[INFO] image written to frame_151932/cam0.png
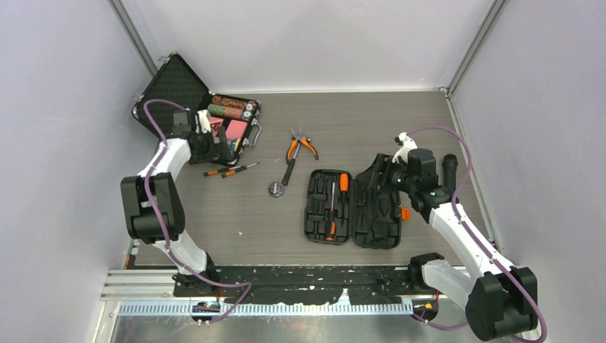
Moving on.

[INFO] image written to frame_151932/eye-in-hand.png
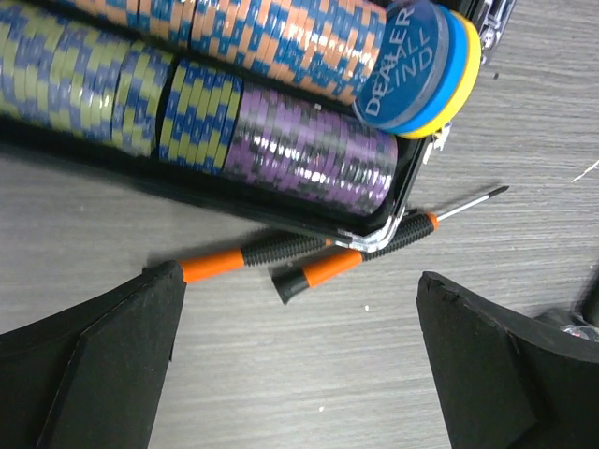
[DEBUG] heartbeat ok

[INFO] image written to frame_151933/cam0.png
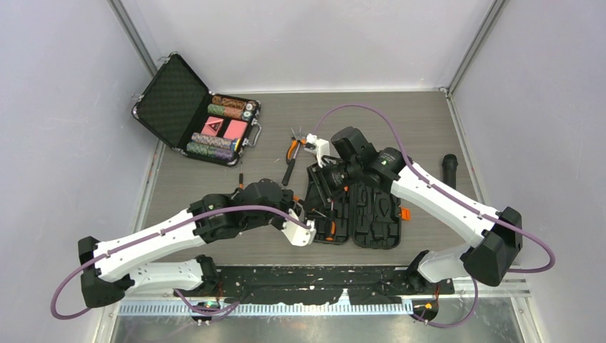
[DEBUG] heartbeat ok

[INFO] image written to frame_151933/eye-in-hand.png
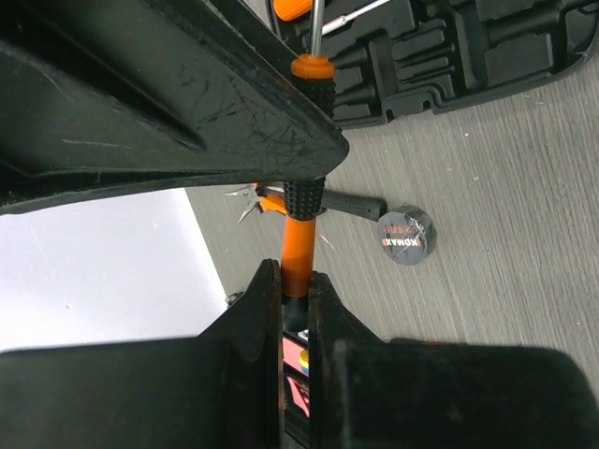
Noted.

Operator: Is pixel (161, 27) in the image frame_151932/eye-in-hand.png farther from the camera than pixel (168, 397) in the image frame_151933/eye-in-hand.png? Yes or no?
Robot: Yes
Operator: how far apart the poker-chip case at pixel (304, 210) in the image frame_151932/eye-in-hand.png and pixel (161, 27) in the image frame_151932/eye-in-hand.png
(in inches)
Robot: 3 in
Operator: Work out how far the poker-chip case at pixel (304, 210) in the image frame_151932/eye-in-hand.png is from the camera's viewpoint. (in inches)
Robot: 7 in
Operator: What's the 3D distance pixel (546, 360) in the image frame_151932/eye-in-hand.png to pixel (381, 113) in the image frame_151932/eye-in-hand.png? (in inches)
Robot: 4 in
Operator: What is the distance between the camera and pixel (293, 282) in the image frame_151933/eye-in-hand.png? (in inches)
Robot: 5 in
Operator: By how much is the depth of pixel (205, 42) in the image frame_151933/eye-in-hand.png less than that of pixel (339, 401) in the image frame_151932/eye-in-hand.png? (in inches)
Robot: 7 in
